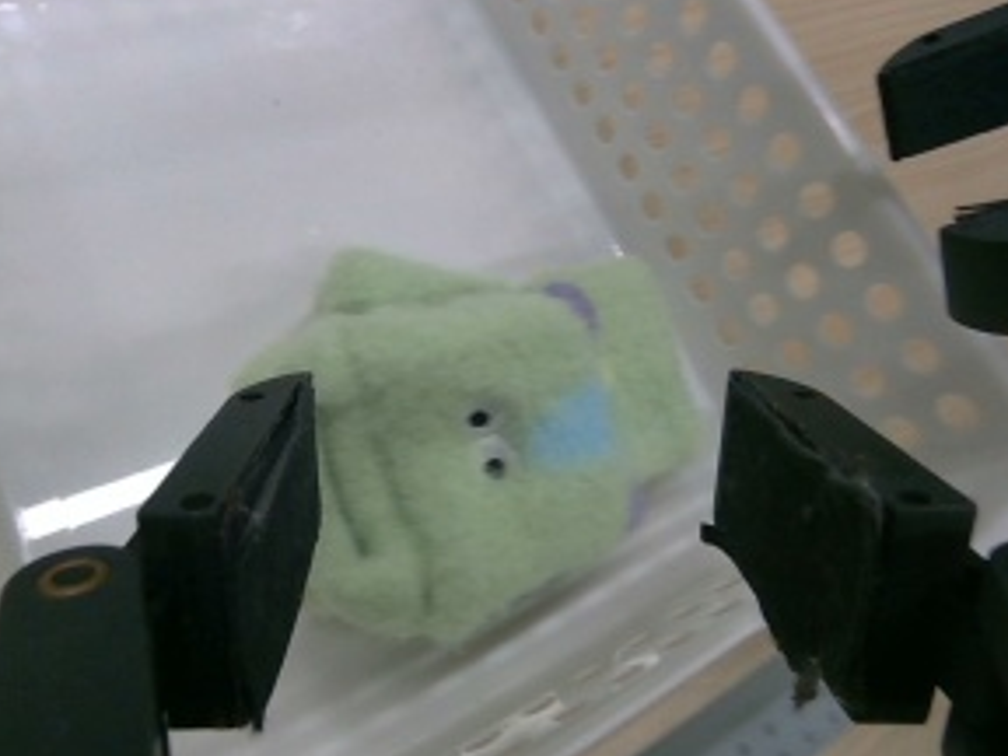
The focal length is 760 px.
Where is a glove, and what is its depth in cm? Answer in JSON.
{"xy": [421, 372], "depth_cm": 14.8}
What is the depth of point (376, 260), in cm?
17.4
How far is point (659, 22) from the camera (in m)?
0.212
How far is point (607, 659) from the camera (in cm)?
19.1
